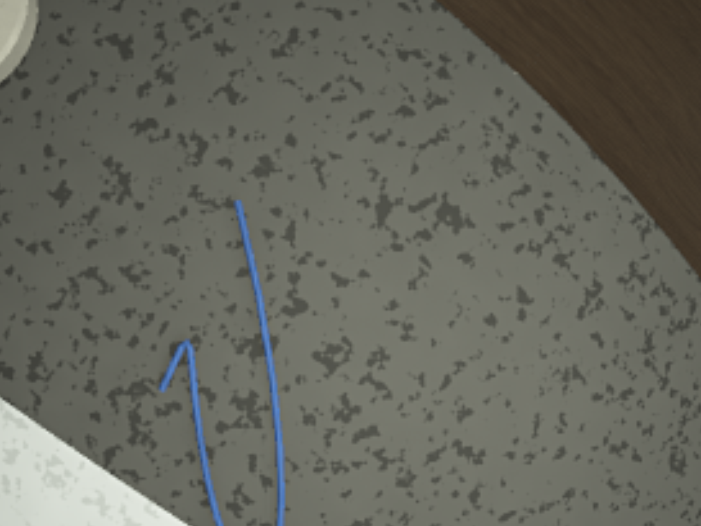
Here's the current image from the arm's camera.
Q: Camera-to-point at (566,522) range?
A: 358 mm
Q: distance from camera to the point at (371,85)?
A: 341 mm
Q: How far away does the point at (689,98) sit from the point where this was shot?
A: 1191 mm
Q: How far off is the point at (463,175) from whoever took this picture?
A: 348 mm
